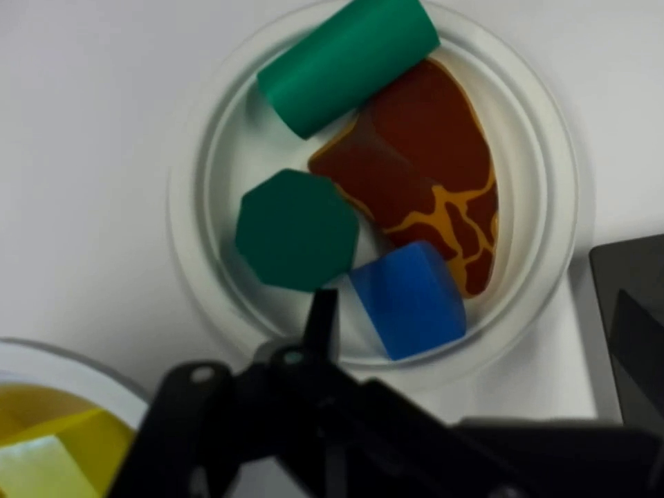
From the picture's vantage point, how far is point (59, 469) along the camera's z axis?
0.150 metres

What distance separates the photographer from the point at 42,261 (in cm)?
20.8

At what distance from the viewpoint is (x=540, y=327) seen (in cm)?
19.2

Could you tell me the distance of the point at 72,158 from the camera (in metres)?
0.210

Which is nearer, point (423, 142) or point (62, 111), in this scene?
point (423, 142)

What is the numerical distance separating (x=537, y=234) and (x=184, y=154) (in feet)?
0.442

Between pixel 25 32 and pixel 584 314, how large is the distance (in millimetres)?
248

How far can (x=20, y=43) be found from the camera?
214 mm

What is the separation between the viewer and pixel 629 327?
140 millimetres

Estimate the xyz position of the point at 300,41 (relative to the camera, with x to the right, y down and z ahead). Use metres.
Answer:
(-0.010, -0.071, 0.174)

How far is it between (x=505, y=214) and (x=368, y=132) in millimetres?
63

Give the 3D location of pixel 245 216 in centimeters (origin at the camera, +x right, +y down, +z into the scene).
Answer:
(-2.8, -1.1, 16.8)

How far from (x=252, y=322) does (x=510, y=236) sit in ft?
0.340

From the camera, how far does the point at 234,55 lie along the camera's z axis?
0.622ft

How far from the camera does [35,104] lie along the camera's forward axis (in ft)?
0.696

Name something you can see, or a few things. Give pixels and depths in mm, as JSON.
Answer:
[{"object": "green cylinder", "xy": [347, 66], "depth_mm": 168}, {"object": "upright green block", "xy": [297, 229], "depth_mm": 166}, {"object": "brown toy steak", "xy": [431, 137], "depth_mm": 184}, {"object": "white plate", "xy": [555, 201], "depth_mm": 186}, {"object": "blue block", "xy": [411, 301], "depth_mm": 167}]

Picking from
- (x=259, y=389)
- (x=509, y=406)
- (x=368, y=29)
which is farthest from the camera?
(x=509, y=406)

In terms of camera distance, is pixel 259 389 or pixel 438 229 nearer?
pixel 259 389
